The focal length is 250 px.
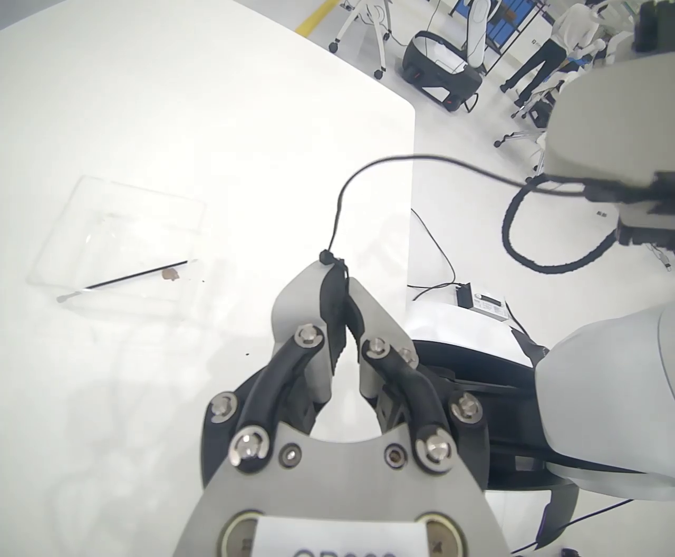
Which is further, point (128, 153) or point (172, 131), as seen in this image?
point (172, 131)

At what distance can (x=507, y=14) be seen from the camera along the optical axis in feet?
9.745

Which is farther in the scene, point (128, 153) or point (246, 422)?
point (128, 153)

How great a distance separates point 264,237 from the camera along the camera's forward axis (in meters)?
0.270

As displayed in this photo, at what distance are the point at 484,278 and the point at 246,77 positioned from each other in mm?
1538

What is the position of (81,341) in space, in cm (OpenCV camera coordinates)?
(-19.1, 4.5, 17.2)

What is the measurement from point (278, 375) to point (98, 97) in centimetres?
38.4

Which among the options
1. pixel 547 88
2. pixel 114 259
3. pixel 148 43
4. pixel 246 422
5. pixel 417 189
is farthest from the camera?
pixel 547 88

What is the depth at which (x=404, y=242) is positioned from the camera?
35.8 centimetres

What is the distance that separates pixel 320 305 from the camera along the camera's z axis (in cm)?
9.0

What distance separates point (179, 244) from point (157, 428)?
5.96 inches

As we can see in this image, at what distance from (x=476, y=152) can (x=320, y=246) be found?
2394mm

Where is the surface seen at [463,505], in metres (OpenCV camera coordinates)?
(0.025, 0.048, 0.050)

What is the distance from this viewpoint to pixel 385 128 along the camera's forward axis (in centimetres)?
46.8

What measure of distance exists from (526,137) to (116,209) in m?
3.512

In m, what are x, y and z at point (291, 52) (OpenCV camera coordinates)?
(-0.097, -0.421, 0.450)

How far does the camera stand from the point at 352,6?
2.410 meters

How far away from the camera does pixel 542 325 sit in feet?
5.087

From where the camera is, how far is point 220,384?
0.653 ft

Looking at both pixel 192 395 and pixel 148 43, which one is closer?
pixel 192 395

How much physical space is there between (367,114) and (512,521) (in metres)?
1.011

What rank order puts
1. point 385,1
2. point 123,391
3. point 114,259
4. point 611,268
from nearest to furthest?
point 123,391 → point 114,259 → point 385,1 → point 611,268

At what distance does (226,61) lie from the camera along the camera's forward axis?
0.364 metres
